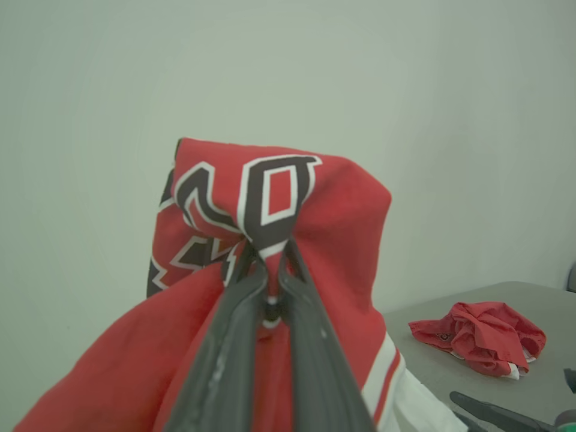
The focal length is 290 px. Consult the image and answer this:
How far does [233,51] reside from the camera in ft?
1.806

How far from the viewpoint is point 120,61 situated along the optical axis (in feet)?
1.493

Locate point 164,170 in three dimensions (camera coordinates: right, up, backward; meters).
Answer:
(-0.221, 0.081, -0.516)

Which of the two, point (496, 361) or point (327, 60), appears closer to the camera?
point (496, 361)

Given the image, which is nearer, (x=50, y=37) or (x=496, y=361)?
(x=50, y=37)

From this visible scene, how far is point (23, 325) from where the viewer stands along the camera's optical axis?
16.48 inches

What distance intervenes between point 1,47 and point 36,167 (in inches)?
6.60

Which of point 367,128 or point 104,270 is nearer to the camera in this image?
point 104,270

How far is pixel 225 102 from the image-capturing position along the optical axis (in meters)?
0.559

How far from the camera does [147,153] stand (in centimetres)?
49.8

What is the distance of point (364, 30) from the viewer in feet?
2.228

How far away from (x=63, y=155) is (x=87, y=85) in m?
0.115

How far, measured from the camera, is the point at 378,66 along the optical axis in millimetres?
711

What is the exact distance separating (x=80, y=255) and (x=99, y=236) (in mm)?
42

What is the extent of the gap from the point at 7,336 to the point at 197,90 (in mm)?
514

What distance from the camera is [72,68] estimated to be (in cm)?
42.1

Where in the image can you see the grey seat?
(573, 318)

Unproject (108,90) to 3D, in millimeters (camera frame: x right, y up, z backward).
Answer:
(-286, 201, -451)
